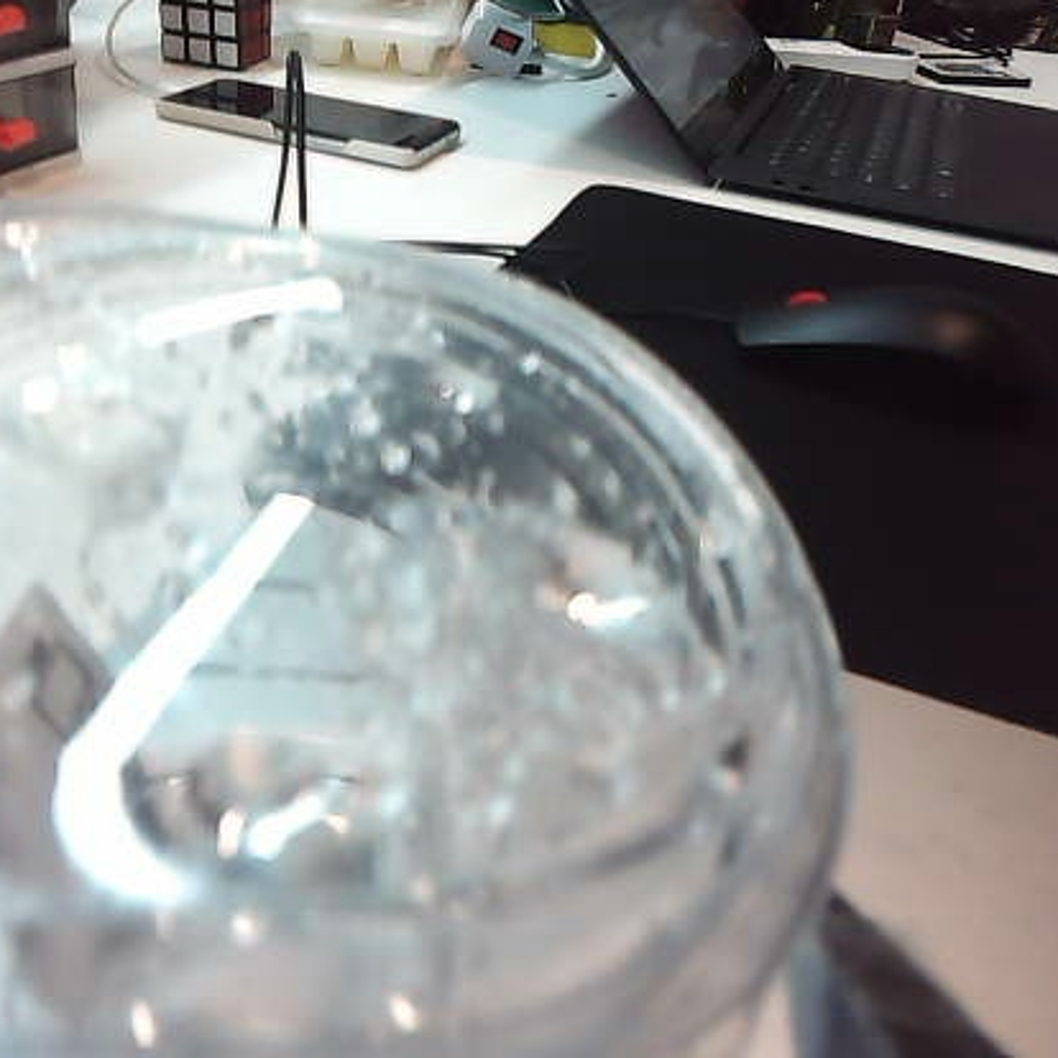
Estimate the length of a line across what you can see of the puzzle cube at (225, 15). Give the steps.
Real size ≈ 7.0 cm
Opposite edges: (162, 15), (269, 15)
Size in pixels = 269 − 162 = 107 px
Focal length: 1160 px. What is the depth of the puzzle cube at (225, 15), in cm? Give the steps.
Depth = focal length × real size / size in pixels = 1160 × 7.0 / 107 = 75.9 cm
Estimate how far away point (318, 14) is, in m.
0.790
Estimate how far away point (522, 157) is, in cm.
65.4
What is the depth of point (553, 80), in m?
0.821
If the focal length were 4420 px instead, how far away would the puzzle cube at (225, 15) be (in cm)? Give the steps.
Depth = focal length × real size / size in pixels = 4420 × 7.0 / 107 = 289.2 cm
